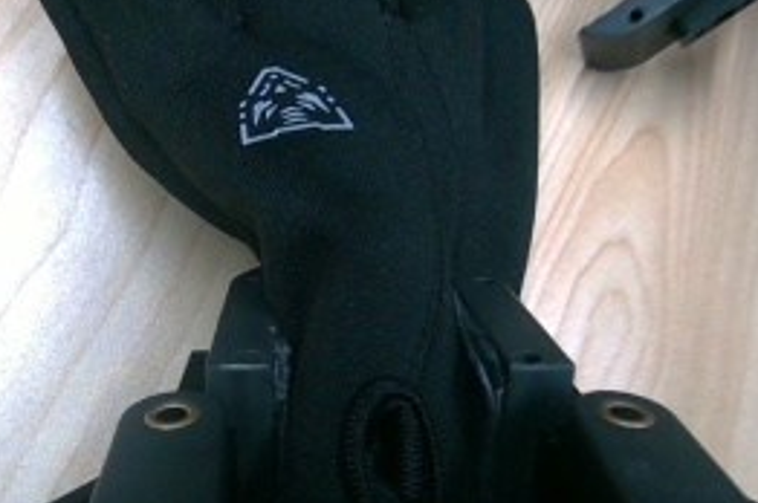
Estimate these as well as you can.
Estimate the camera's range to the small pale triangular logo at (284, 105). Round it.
about 10 cm
